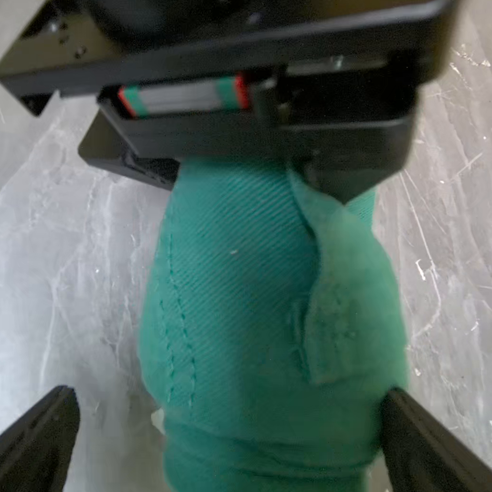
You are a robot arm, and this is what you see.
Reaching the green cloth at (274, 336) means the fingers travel 0.6 in right, 1.0 in up and 0.0 in forward.
